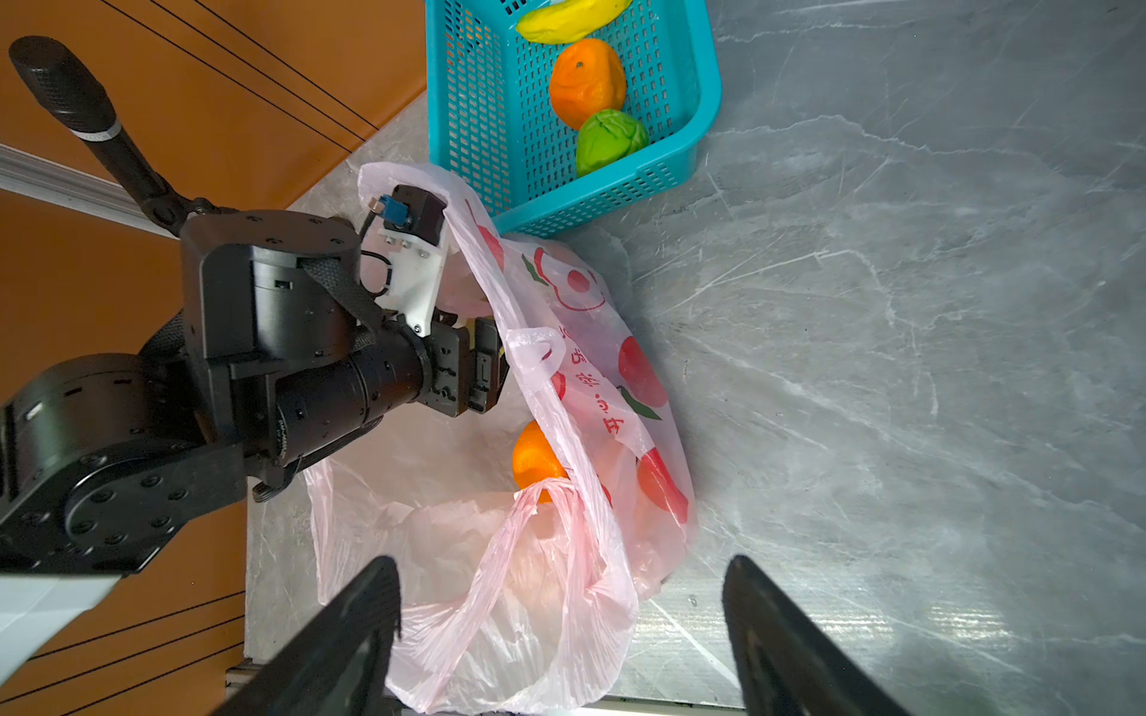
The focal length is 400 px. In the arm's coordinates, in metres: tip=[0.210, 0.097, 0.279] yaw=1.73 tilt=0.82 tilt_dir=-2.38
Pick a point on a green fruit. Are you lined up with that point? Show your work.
Green fruit: at (610, 135)
Going straight down, the gripper lands at: (729, 467)
Offset right in the picture ≈ -0.065 m
Offset up in the picture ≈ 0.260 m
Picture right, in the arm's axes = (cos(yaw), sin(yaw)) = (cos(1.73), sin(1.73)) = (-0.159, 0.987)
Picture up, in the arm's axes = (-sin(yaw), cos(yaw)) = (-0.987, -0.159)
Move = offset right · picture right + offset up · picture up = -0.065 · (-0.159, 0.987) + 0.260 · (-0.987, -0.159) = (-0.246, -0.105) m
Goal = tip + move = (0.210, 0.097) + (-0.246, -0.105) = (-0.036, -0.008) m
Distance to move = √((-0.246)² + (-0.105)²) = 0.267 m
Lined up (within 0.02 m)? 0.267 ≥ 0.02, so no
